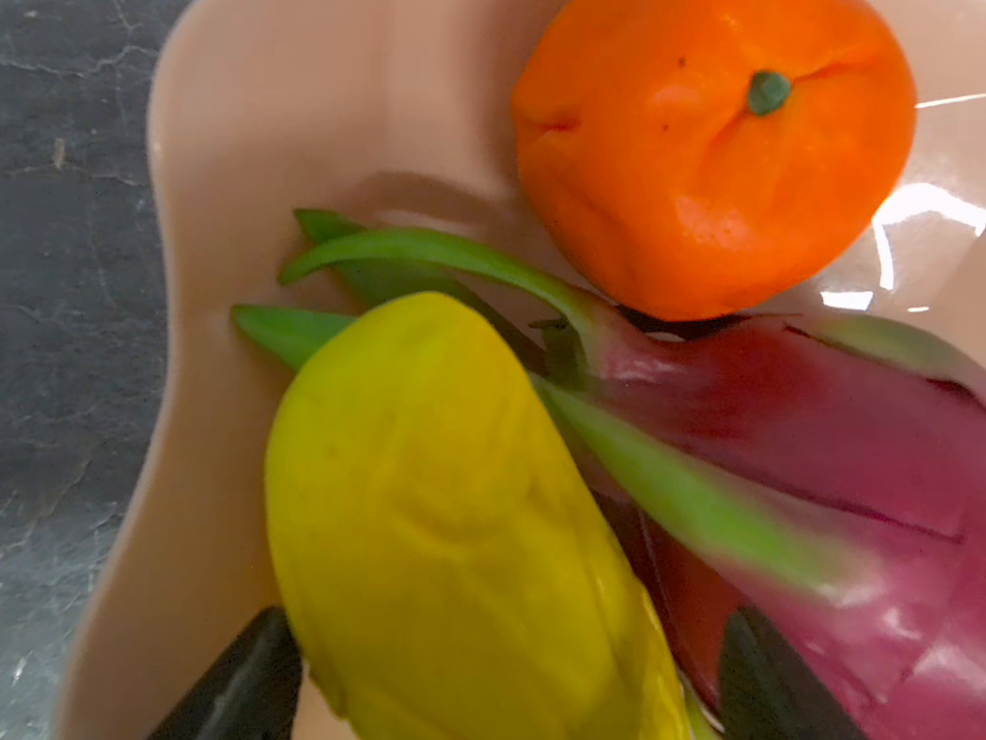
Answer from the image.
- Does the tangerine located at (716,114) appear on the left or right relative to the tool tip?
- Right
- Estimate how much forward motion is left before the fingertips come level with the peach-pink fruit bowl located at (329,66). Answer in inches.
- 2.3 in
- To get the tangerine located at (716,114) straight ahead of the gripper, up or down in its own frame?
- Up
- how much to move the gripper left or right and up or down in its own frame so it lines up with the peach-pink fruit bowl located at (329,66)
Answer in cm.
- 2.9 cm to the left, then 6.7 cm up
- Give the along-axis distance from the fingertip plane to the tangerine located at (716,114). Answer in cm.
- 4.3 cm
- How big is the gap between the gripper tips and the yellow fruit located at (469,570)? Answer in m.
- 0.021 m
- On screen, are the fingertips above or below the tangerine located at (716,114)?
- Below
